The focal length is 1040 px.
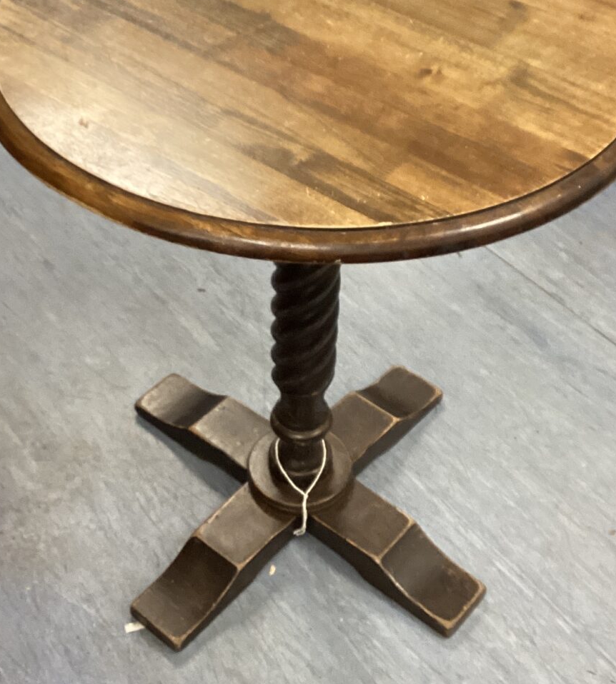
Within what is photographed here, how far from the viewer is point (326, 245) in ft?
2.62

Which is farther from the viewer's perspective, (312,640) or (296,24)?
(312,640)

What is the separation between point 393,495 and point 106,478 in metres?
0.42

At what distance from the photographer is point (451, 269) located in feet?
6.05

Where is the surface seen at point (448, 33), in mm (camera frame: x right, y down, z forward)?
(136, -299, 992)

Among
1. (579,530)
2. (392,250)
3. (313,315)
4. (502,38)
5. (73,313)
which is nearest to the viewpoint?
(392,250)

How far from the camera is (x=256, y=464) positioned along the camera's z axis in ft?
4.80

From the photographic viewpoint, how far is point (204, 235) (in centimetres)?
81

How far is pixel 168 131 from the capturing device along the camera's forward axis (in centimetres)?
89

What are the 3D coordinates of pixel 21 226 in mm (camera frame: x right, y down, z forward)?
(-525, -212, 1894)

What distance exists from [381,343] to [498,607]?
0.49m

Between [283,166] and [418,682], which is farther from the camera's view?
[418,682]

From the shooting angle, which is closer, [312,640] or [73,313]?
[312,640]

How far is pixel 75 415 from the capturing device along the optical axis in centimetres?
161

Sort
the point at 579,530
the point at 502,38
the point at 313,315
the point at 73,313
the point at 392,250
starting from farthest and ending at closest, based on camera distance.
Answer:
the point at 73,313
the point at 579,530
the point at 313,315
the point at 502,38
the point at 392,250

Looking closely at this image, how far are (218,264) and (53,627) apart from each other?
2.35ft

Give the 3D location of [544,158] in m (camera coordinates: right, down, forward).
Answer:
(0.20, -0.15, 0.86)

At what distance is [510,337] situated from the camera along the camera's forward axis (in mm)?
1727

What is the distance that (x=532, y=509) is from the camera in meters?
1.50

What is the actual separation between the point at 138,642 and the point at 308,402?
38 centimetres

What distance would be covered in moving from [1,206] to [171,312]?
1.42ft

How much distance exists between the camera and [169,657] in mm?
1349

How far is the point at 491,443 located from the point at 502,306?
0.29 metres
